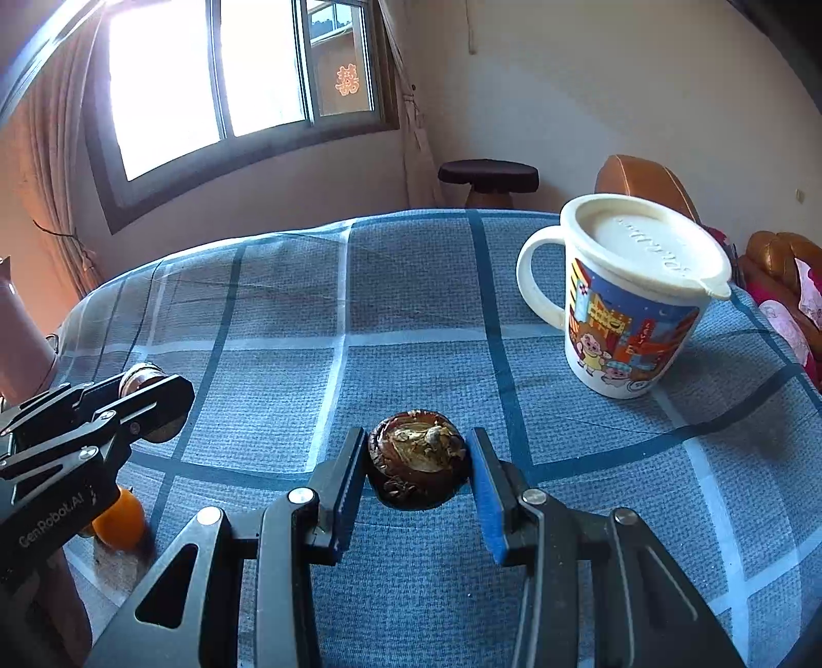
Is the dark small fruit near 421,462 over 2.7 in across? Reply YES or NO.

NO

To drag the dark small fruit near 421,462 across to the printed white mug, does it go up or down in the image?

up

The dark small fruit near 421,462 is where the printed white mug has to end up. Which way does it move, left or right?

left

